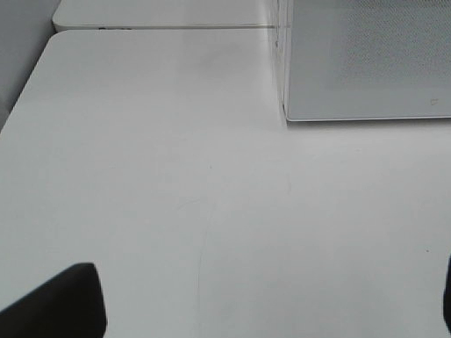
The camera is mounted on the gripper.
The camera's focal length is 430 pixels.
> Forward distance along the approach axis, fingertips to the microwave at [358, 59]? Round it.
0.39 meters.
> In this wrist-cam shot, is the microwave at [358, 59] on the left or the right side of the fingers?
Right.
